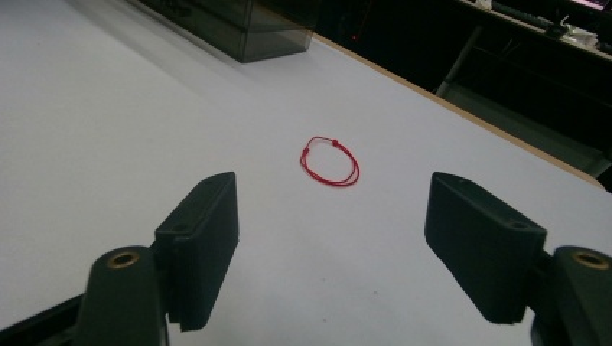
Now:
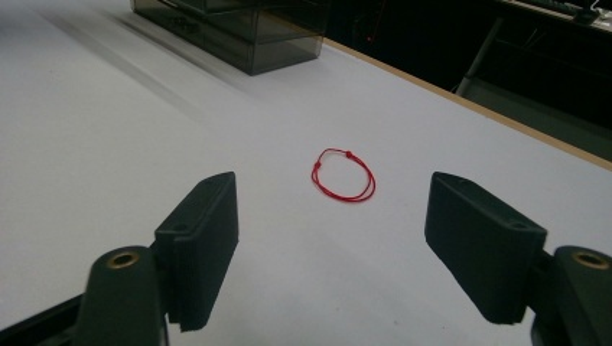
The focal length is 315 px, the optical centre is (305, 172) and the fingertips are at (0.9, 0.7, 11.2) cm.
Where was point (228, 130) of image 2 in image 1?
[221, 114]
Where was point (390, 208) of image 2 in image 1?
[374, 194]
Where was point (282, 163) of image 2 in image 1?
[272, 147]
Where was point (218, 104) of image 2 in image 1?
[210, 88]
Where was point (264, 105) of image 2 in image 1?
[255, 93]
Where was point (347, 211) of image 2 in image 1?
[333, 195]
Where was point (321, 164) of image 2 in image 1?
[309, 150]
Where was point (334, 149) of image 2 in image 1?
[321, 137]
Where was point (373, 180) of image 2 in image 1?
[357, 167]
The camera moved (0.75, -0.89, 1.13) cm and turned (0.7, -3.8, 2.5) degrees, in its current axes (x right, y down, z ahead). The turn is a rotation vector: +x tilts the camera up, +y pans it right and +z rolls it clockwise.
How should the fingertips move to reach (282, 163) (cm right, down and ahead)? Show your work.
Same point in image 1: (272, 147)
Lens distortion: small
Without the rotation = (272, 147) rotated by (-0.7, 3.8, -2.5) degrees = (292, 152)
Parallax in y = 152 − 163 = -11 px
Pixels from centre = 152 − 172 = -20 px
Depth = (focal length × move down − pixels from centre × move ahead) / parallax = (315 × (-0.89) − (-20) × 1.13) / (-11) = (-280.35 − (-22.6)) / (-11) = -257.75 / (-11) = 23.4 cm
Right of the camera = (x − centre x) × depth / focal length = (282 − 305) × 23.4 / 315 = -1.7 cm
Down from the camera = (y − centre y) × depth / focal length = (163 − 172) × 23.4 / 315 = -0.7 cm
From the fingertips = (right, down, depth) − fingertips = (-1.7, -0.7, 23.4) − (0.9, 0.7, 11.2) = (-2.6, -1.4, 12.2) cm
Would closing now pinch that exact spot? no
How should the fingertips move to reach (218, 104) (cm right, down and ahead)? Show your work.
Same point in image 1: (210, 88)
Lens distortion: small
Without the rotation = (210, 88) rotated by (-0.7, 3.8, -2.5) degrees = (229, 97)
Parallax in x = 229 − 218 = 11 px
Pixels from centre = 229 − 305 = -76 px
Depth = (focal length × move right − pixels from centre × move ahead) / parallax = (315 × 0.75 − (-76) × 1.13) / 11 = (236.25 − (-85.88)) / 11 = 322.13 / 11 = 29.3 cm
Right of the camera = (x − centre x) × depth / focal length = (218 − 305) × 29.3 / 315 = -8.1 cm
Down from the camera = (y − centre y) × depth / focal length = (104 − 172) × 29.3 / 315 = -6.3 cm
From the fingertips = (right, down, depth) − fingertips = (-8.1, -6.3, 29.3) − (0.9, 0.7, 11.2) = (-9.0, -7.0, 18.1) cm
Would closing now pinch that exact spot? no
